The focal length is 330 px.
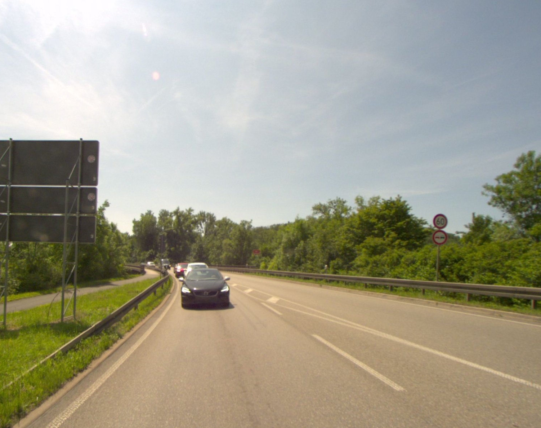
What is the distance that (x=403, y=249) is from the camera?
23574 millimetres

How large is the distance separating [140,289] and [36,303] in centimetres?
545

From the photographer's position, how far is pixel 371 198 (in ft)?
113

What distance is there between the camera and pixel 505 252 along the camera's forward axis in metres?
15.0

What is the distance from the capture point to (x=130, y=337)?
6643 millimetres

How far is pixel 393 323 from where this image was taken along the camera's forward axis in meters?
9.17

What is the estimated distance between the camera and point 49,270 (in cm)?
1870

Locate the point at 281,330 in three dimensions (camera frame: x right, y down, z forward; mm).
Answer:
(241, 2917, 8141)

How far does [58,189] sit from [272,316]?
23.9 ft

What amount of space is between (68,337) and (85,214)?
137 inches

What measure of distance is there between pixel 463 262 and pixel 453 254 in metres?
0.57

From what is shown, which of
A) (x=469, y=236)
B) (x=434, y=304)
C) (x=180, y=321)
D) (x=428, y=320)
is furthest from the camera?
(x=469, y=236)

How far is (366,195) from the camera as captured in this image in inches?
1384

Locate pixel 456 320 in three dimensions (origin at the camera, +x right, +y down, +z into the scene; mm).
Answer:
(4952, 2998, 9864)

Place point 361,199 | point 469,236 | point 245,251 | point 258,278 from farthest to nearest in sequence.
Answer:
point 245,251 → point 469,236 → point 361,199 → point 258,278

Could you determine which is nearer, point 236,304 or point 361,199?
point 236,304

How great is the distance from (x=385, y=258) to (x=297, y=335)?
1458 cm

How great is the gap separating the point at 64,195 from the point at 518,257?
15.6 metres

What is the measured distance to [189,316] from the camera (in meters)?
10.0

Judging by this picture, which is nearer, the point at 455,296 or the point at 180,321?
the point at 180,321

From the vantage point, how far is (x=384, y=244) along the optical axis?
74.1 feet

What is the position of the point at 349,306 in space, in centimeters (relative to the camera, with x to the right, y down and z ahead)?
(277, 344, 1247)
